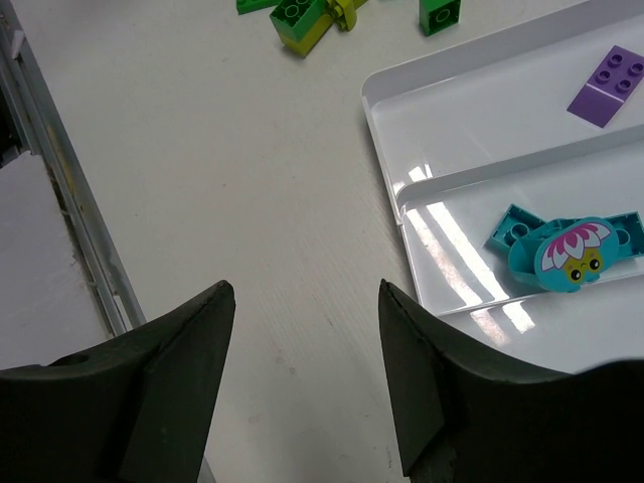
[request] If the picture were rotated 270 degrees clockwise, would the purple lego at (618, 75) appear above or below the green lego at (439, 14)?
(1) below
(2) above
[reply] 2
[request] In which direction, rightward or leftward from the camera, would a sideways sweep of the green lego at (439, 14) bring it into contact with the yellow-green lego at (300, 47)?
(1) rightward
(2) leftward
[reply] 2
[request] Where would you grab the tray at (475, 133), its left or right side, to pull it out toward the nearest side edge of the image?
(1) right
(2) left
[reply] 1
[request] In Hebrew reading order, which of the purple lego at (618, 75) or the yellow-green lego at (300, 47) would be read last?
(1) the yellow-green lego
(2) the purple lego
[reply] 1
